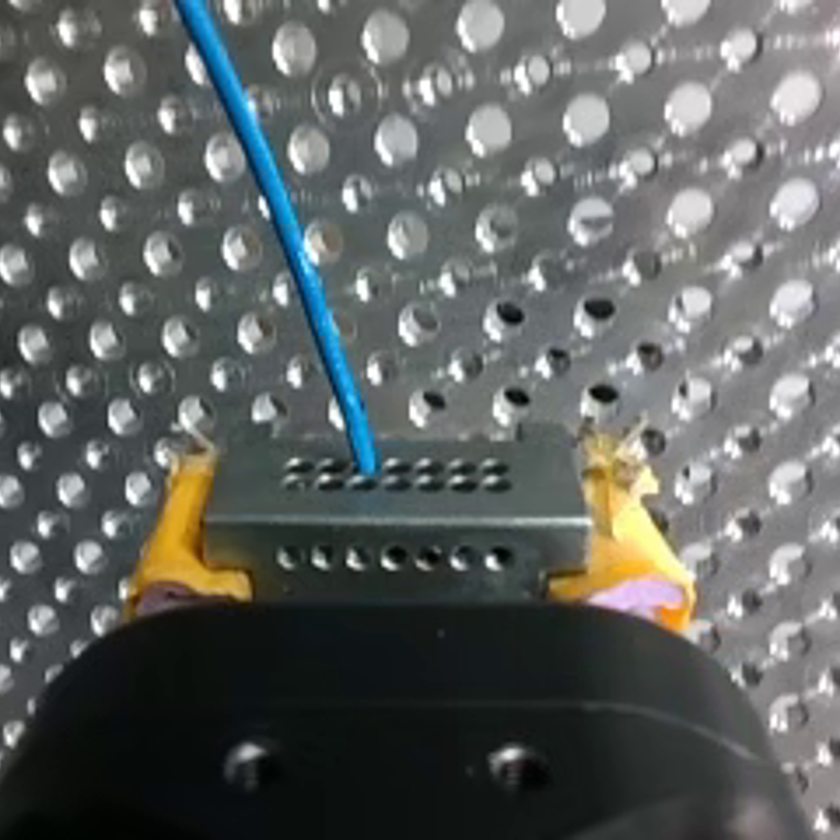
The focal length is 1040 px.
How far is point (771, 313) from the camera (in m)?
0.221
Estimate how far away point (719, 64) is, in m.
0.205
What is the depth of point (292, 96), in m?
0.228
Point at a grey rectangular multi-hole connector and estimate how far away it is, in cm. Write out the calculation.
Location: (449, 530)
Opposite edges: (203, 529), (584, 511)
Span in pixels = sqrt((584 - 203)^2 + (529 - 511)^2) = 381 px
True span: about 4.3 cm
Depth = focal length * true span / span in pixels = 1040 * 4.3 / 381 = 11.7 cm
